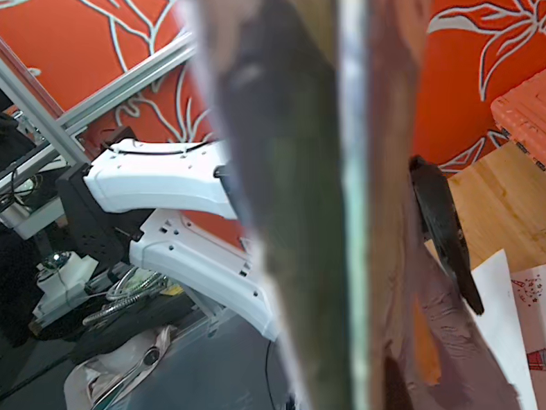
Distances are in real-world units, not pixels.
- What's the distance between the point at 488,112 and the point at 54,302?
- 1209 millimeters
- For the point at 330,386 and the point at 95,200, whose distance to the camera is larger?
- the point at 95,200
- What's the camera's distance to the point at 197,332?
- 963 millimeters
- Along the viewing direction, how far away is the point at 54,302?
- 1439 millimeters
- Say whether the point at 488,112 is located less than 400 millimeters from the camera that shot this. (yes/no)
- no
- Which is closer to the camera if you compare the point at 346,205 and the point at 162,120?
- the point at 346,205
